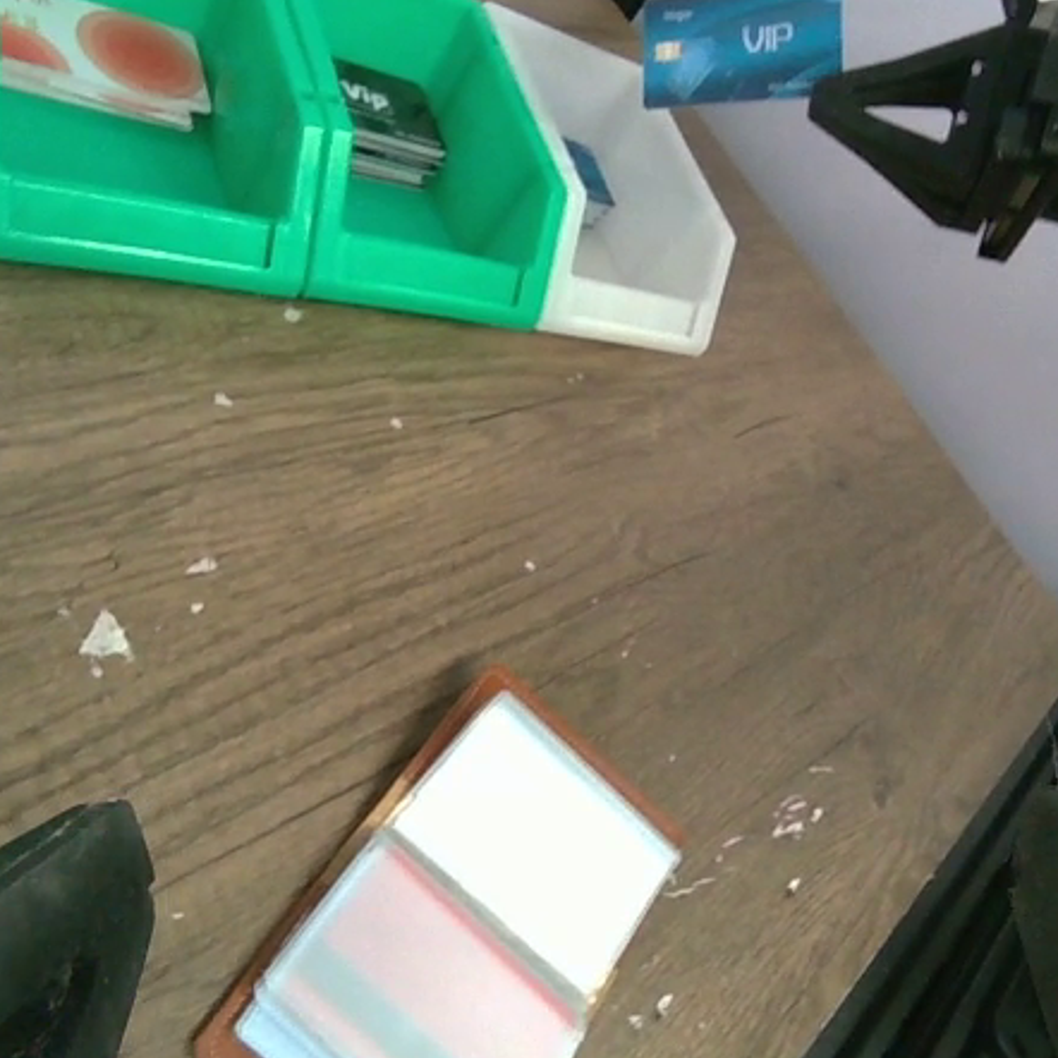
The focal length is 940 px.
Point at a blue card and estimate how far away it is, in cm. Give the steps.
Position in the image: (762, 44)
Edges: (646, 51), (841, 37)
Apparent span = √((841 − 646)² + (51 − 37)²) = 196 px
Actual span ≈ 8.4 cm
Depth = focal length × actual span ÷ apparent span = 940 × 8.4 ÷ 196 = 40.3 cm
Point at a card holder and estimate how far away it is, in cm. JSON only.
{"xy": [506, 870], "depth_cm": 31.7}
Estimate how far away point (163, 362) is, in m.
0.363
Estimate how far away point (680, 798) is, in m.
0.398
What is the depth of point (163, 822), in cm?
27.8
